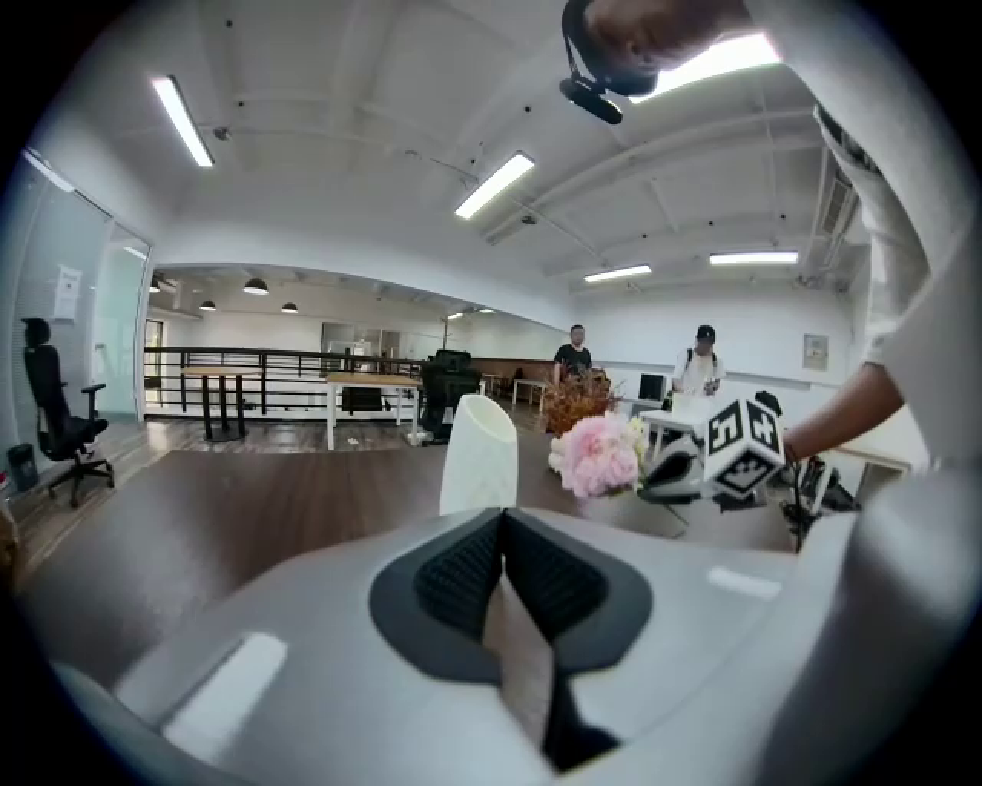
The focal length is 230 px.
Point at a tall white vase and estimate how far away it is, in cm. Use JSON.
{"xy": [477, 456], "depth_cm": 18.4}
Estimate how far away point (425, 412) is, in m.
2.041
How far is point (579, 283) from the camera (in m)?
4.939
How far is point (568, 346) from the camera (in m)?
2.714
